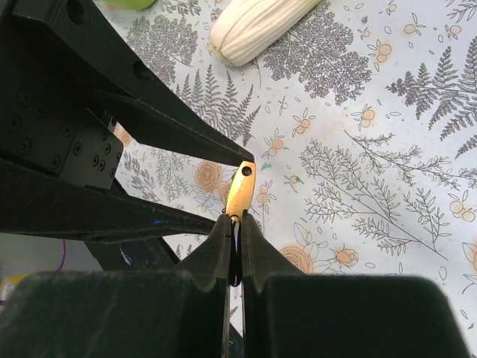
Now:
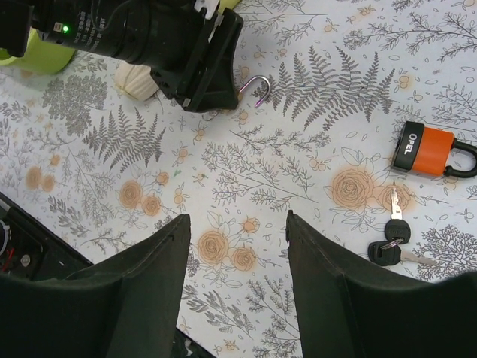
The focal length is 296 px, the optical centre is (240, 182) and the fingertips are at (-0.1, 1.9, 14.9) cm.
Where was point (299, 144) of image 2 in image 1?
[442, 175]
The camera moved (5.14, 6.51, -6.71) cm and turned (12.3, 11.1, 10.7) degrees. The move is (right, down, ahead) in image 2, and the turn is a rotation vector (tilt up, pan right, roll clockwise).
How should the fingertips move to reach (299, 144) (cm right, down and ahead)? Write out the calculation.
Match in image 1: (442, 175)
Lens distortion: small
With the camera's turn undone = (442, 175) rotated by (-12.3, -11.1, -10.7) degrees = (369, 207)
Parallax in x = 369 - 299 = 70 px
Pixels from centre = 369 - 240 = 129 px
Depth = (focal length × move right - pixels from centre × move ahead) / parallax = (296 × 5.14 - 129 × (-6.71)) / 70 = (1521.44 - (-865.59)) / 70 = 2387.03 / 70 = 34.1 cm
Right of the camera = (x - centre x) × depth / focal length = (299 - 240) × 34.1 / 296 = 6.8 cm
Down from the camera = (y - centre y) × depth / focal length = (144 - 182) × 34.1 / 296 = -4.4 cm
Offset = (right, down, depth) - fingertips = (6.8, -4.4, 34.1) - (-0.1, 1.9, 14.9) = (6.9, -6.3, 19.2) cm
Is that point where the fingertips would close? no
